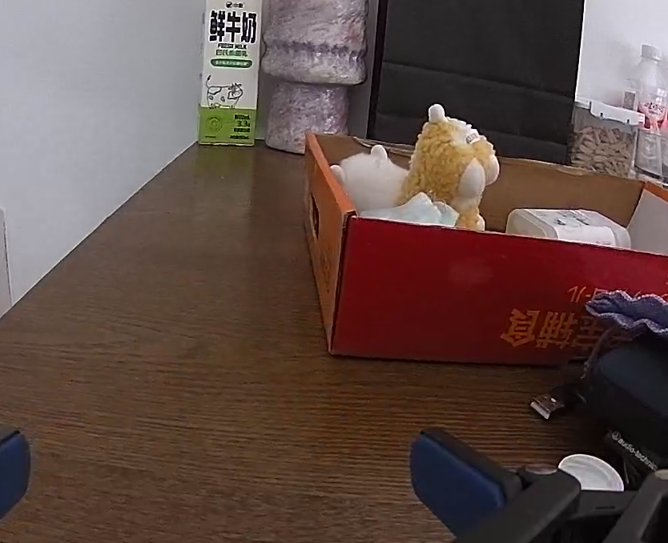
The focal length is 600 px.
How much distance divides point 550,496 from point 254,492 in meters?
0.14

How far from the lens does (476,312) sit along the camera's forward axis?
0.945ft

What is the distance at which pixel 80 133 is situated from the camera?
2.779ft

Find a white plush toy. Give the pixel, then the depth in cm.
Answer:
(366, 175), 44.4 cm

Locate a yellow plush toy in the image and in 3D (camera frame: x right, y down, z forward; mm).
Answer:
[454,167], at (79, -66, 379)

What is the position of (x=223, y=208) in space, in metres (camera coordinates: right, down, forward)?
(-0.094, -0.054, 0.506)

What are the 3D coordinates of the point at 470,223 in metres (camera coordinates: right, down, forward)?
(0.097, -0.034, 0.414)

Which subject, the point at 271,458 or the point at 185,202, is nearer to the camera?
the point at 271,458

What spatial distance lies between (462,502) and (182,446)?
135 millimetres

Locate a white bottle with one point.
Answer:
[566, 229]

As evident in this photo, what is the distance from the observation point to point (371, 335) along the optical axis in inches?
11.36

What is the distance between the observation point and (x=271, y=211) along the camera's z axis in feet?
1.69

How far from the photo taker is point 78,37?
792mm

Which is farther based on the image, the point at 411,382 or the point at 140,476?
the point at 411,382

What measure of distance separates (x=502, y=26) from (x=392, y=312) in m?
0.55

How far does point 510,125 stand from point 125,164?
562 millimetres

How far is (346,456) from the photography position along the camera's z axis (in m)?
0.23

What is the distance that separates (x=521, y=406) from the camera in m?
0.27

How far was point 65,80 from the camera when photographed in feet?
2.67

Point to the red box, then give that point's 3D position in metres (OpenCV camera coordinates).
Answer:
[546,303], at (0.108, 0.016, 0.289)

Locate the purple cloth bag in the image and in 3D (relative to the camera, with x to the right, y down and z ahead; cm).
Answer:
(666,319), at (15.2, 2.0, 23.9)

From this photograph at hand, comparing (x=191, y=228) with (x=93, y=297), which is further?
(x=191, y=228)
